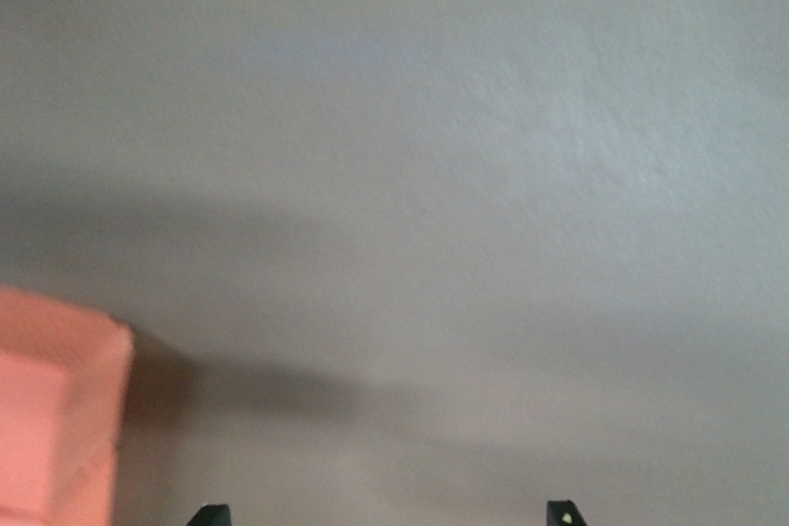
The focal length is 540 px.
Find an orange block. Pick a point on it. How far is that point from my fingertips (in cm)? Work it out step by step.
Where the fingertips would meet: at (391, 508), depth ≈ 16.4 cm
Orange block: at (57, 356), depth ≈ 19.7 cm
Ahead = object depth - fingertip depth = 19.7 - 16.4 = 3.3 cm
Right of the fingertips ≈ -12.7 cm
Down from the fingertips ≈ -4.4 cm
Total distance = sqrt(ahead^2 + right^2 + down^2) = sqrt(3.3^2 + (-12.7)^2 + (-4.4)^2) = 13.8 cm
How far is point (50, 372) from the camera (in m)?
0.189
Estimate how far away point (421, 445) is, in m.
0.273
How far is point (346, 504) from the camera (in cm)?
27.8
